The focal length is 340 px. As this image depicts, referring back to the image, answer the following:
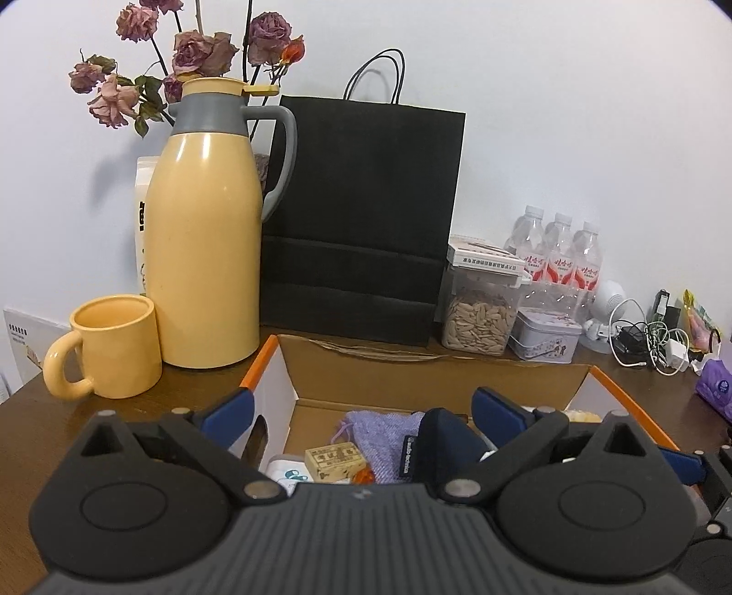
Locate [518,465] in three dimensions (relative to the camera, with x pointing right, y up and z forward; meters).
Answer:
(0.035, -0.036, 0.066)

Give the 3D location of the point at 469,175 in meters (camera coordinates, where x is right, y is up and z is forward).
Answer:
(0.172, 0.211, 0.512)

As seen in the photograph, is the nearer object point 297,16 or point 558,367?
point 558,367

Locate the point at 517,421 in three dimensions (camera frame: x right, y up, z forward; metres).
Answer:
(0.051, -0.038, 0.100)

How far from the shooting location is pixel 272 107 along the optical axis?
0.997 ft

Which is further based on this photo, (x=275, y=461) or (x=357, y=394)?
(x=357, y=394)

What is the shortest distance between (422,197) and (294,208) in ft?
0.548

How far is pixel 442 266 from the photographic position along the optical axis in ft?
1.436

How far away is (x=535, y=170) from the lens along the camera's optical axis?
500 millimetres

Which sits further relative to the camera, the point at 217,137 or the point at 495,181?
the point at 495,181

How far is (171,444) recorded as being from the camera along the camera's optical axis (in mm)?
77

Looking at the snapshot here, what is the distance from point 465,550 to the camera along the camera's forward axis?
0.138 feet

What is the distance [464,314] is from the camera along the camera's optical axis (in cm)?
45.3

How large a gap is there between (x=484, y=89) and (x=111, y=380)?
0.647 m

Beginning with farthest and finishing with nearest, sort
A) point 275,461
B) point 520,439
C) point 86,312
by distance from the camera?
point 86,312 → point 275,461 → point 520,439

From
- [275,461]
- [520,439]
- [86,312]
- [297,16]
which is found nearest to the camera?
[520,439]

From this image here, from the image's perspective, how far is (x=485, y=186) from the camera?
0.516m

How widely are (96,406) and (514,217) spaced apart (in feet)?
2.091

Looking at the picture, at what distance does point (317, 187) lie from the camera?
427 millimetres

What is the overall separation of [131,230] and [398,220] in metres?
0.516

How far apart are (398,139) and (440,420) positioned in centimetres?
34.8

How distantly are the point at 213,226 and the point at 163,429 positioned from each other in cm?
26.4

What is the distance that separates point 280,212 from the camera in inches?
17.21
